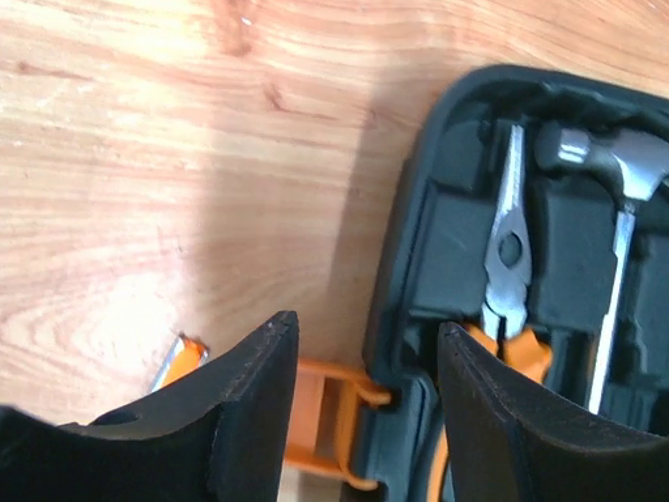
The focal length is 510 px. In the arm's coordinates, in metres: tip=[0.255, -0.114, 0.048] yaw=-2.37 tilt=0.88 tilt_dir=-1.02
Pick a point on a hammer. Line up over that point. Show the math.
Hammer: pixel (631, 161)
Going straight down, the gripper lands at: (340, 316)
Gap right in the image ≈ 0.101 m
Gap up in the image ≈ 0.058 m
Image right, in the arm's axes = (cos(yaw), sin(yaw)) = (cos(-2.37), sin(-2.37)) = (-0.717, -0.697)
Image up, in the arm's axes = (-sin(yaw), cos(yaw)) = (0.697, -0.717)
Move = gap right × image right + gap up × image up = 0.101 × (-0.717, -0.697) + 0.058 × (0.697, -0.717) = (-0.032, -0.112) m
Target = tip + move = (0.255, -0.114) + (-0.032, -0.112) = (0.223, -0.226) m
Length of the move = √((-0.032)² + (-0.112)²) = 0.116 m
Lined up to begin with (within 0.02 m)? 0.116 ≥ 0.02, so no
